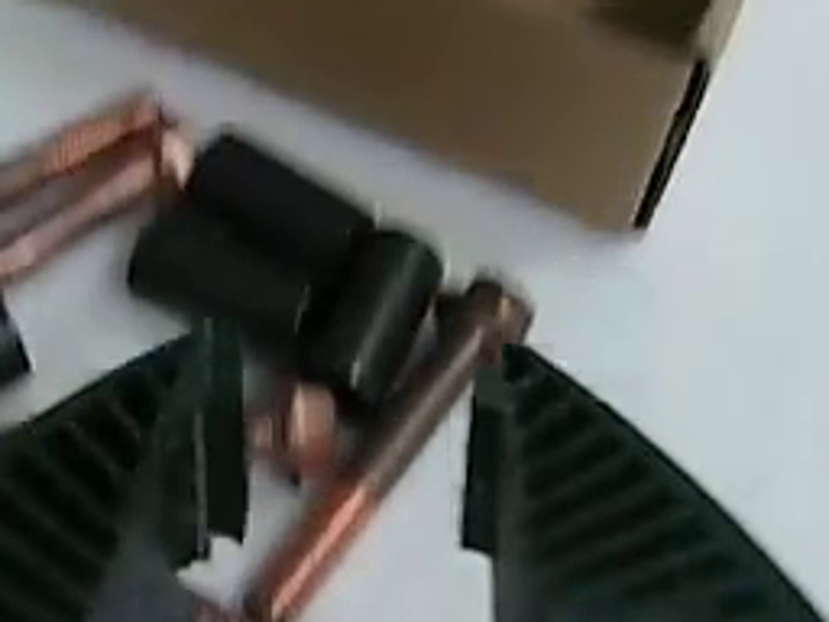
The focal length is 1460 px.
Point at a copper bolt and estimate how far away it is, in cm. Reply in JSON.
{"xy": [493, 315], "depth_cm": 26.1}
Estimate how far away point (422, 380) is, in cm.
25.6
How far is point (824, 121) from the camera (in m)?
0.30
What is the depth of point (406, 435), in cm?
25.0
